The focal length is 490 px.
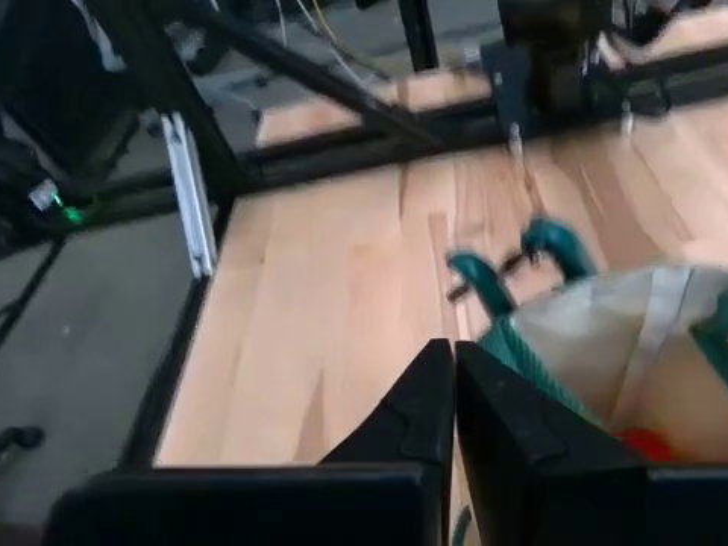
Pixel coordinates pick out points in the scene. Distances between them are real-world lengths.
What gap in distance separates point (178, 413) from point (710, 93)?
556 millimetres

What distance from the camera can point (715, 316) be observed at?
0.17 metres

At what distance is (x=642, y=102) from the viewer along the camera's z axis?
450 millimetres

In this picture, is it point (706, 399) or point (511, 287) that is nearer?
point (706, 399)

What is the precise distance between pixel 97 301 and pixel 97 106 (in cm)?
144.9

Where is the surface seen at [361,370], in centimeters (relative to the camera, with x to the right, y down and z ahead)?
(-0.1, 7.2, 36.4)

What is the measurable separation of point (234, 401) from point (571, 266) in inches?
11.24

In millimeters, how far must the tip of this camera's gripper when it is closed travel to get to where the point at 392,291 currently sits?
298

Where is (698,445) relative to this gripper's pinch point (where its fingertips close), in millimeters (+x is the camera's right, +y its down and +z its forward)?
(130, 59, 99)

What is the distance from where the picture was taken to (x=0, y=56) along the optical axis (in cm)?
56.9

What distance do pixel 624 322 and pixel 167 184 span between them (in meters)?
0.54

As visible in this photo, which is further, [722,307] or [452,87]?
[452,87]

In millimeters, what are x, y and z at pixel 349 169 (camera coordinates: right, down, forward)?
(-14, -111, 529)

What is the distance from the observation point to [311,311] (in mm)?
419

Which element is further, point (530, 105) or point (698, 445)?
point (530, 105)

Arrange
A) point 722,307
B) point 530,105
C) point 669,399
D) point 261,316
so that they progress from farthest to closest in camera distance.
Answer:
point 530,105, point 261,316, point 669,399, point 722,307

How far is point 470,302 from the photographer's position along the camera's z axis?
0.38m

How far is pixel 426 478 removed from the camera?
0.113 feet

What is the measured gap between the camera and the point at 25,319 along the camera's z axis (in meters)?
2.02

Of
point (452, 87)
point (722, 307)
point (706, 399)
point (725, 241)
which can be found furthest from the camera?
point (452, 87)

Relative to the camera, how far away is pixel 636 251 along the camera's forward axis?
35.9 centimetres

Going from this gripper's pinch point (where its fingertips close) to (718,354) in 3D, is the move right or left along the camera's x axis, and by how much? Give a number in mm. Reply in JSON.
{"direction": "right", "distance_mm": 112}

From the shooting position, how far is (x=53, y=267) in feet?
7.25

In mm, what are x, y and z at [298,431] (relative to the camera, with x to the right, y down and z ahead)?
(-45, 110, 347)

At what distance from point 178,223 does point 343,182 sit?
0.19 m

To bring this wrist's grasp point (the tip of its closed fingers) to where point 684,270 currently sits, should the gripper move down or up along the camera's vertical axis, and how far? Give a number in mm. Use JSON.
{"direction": "up", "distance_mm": 20}

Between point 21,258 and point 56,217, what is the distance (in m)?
2.08
